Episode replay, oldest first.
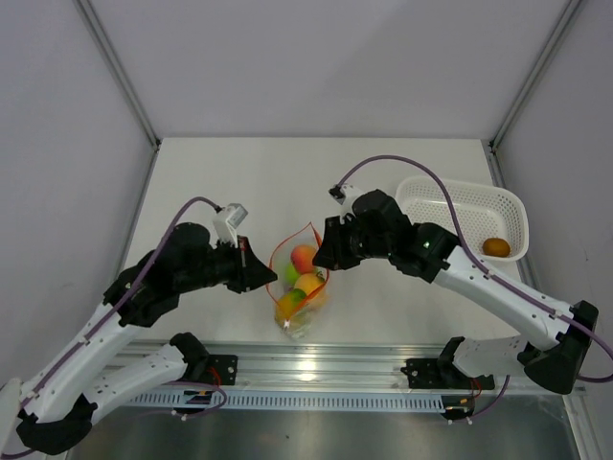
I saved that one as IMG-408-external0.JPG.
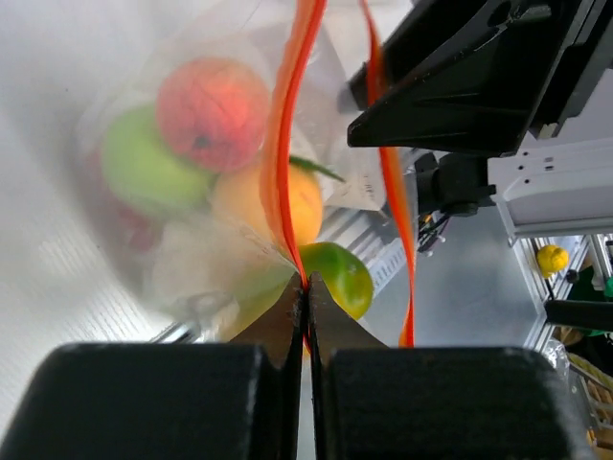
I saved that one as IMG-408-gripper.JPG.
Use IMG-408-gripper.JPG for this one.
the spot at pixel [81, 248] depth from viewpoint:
325 millimetres
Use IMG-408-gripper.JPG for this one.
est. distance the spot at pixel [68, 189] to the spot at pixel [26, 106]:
74 millimetres
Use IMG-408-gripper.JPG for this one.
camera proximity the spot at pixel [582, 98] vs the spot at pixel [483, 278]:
the spot at pixel [582, 98]
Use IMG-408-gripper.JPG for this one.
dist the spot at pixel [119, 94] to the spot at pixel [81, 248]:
150 millimetres
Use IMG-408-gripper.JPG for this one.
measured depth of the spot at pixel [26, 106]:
310 millimetres
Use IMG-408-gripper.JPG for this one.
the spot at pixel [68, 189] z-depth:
323 millimetres
